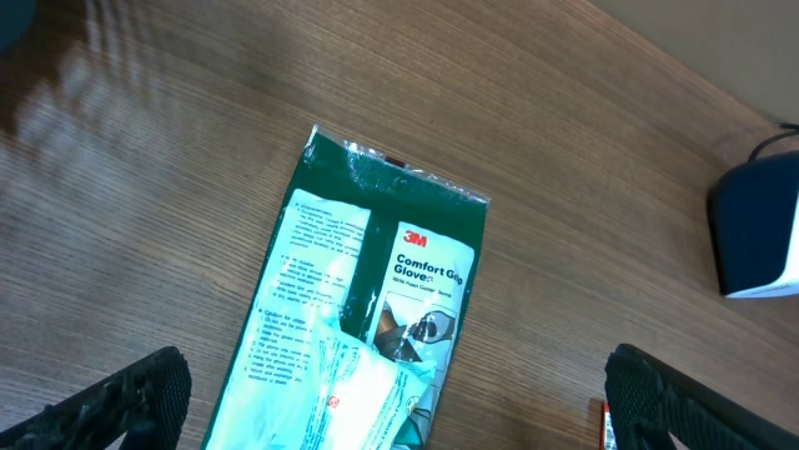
TCP approach offset of the green glove package located at x=363, y=311 (inches) = 5
L/R offset from the gripper to the green glove package located at x=363, y=311 (inches; positive means left) = +1
